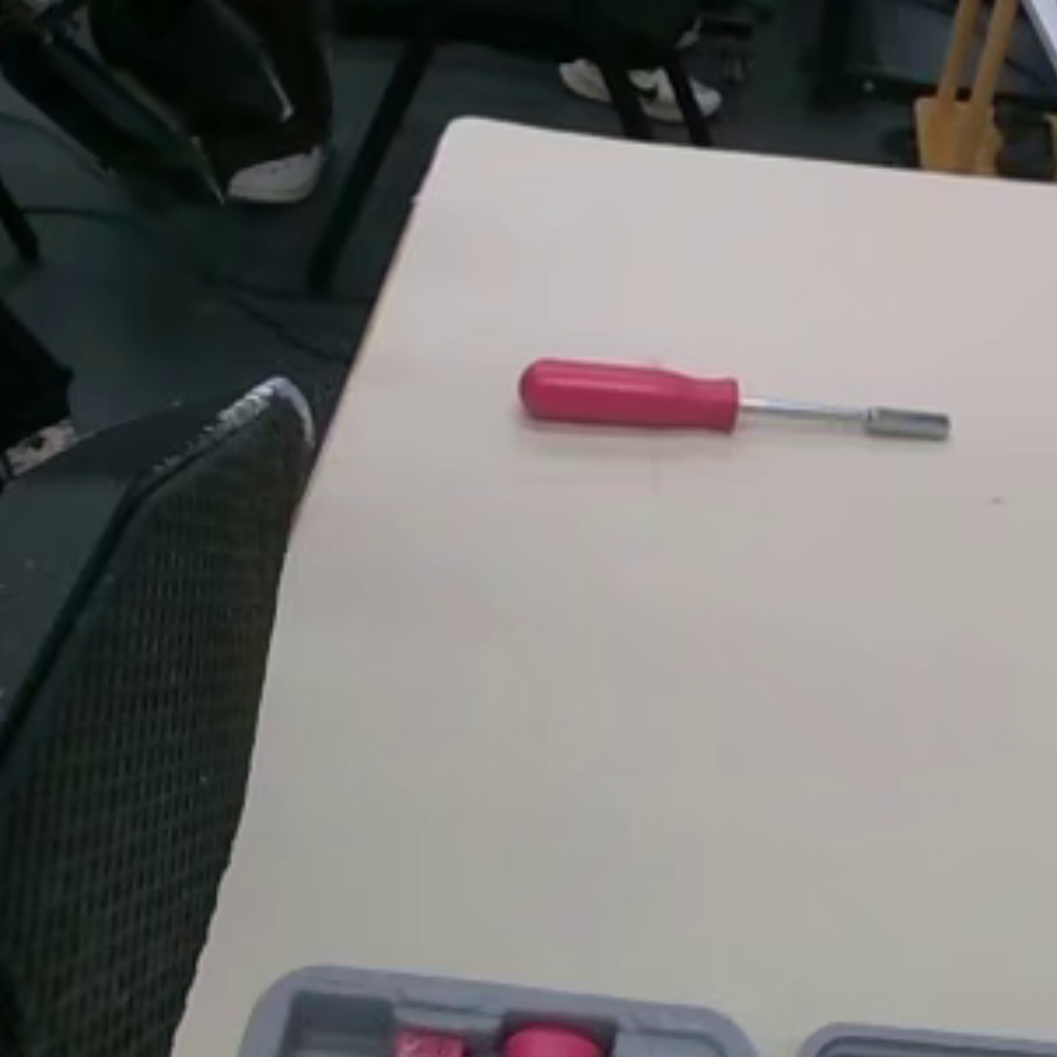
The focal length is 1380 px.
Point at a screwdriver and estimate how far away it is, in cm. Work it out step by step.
Pixel: (565, 390)
Edges: (519, 388), (945, 417)
Size in the image = sqrt((945 - 519)^2 + (417 - 388)^2) = 427 px
Real size ≈ 17.5 cm
Distance from the camera = focal length * real size / size in the image = 1380 * 17.5 / 427 = 56.6 cm
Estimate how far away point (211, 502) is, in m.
0.083
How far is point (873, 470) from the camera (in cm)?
54.3
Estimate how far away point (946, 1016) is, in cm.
35.5
